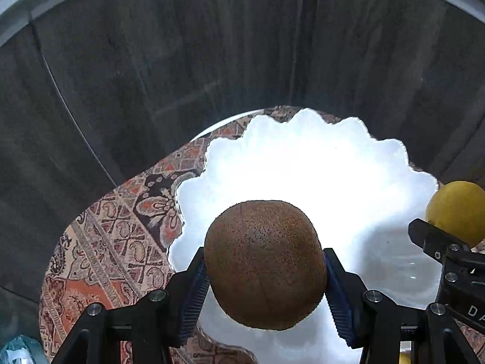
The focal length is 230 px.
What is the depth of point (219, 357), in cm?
17.6
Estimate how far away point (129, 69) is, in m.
0.24
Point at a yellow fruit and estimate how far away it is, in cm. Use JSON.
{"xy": [458, 208], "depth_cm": 11.1}
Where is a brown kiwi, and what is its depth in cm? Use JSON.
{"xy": [263, 249], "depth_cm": 8.6}
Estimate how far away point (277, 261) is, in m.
0.09
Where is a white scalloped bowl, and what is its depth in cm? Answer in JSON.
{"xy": [355, 185], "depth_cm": 27.2}
